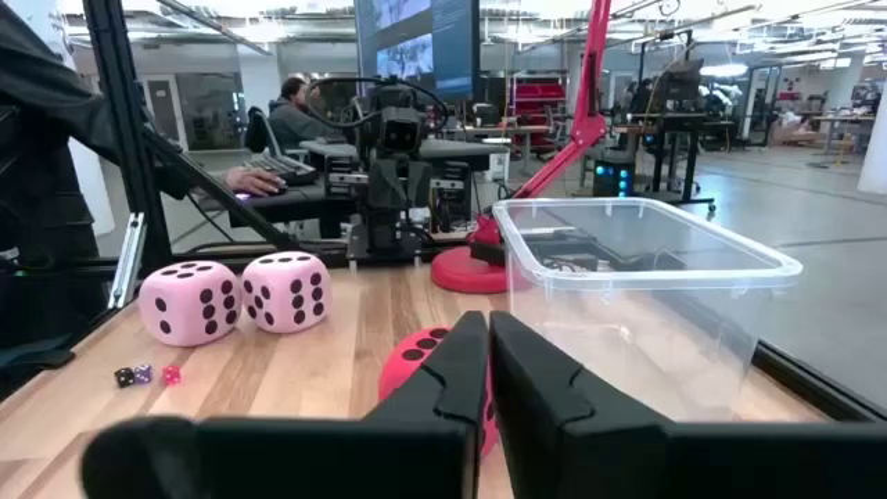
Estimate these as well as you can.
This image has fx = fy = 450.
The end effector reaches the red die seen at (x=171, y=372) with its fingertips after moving 281 mm to the left, 212 mm down and 277 mm forward.
